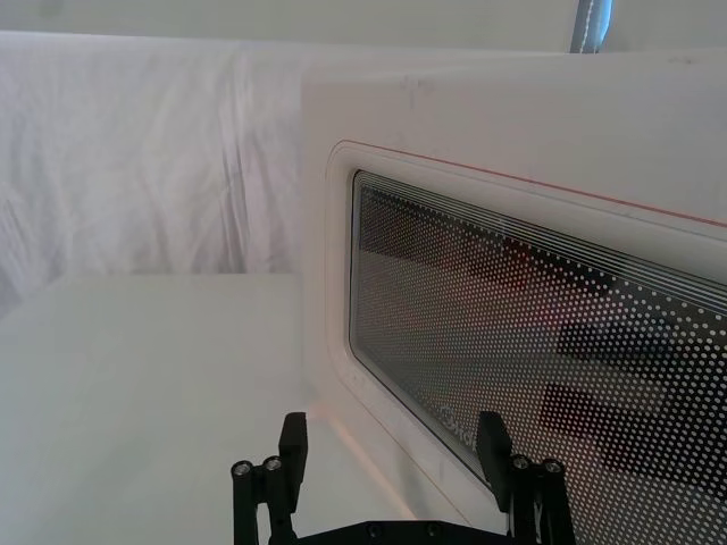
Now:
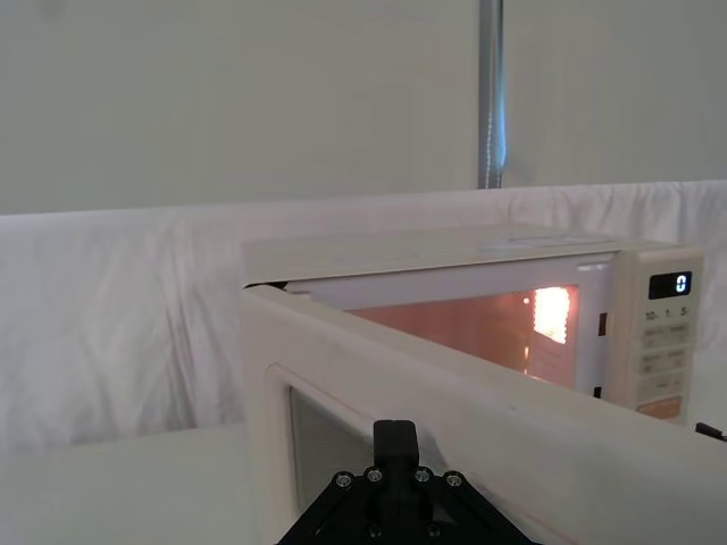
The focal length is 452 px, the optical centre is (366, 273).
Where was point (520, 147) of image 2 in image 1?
[627, 19]
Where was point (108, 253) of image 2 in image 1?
[167, 84]
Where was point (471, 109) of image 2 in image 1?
out of view
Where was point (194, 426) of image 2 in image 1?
[245, 272]
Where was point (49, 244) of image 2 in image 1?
[109, 67]
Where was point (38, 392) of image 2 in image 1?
[99, 222]
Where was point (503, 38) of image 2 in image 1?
out of view
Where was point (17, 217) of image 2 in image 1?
[77, 34]
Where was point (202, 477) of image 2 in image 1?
[250, 311]
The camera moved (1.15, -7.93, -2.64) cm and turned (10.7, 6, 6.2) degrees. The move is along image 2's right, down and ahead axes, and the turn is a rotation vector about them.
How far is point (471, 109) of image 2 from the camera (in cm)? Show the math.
Same point in image 1: out of view, so can't triangulate
Depth by eye: about 97.8 cm
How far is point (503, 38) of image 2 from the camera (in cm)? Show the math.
Same point in image 1: out of view, so can't triangulate
Depth by eye: about 95.9 cm
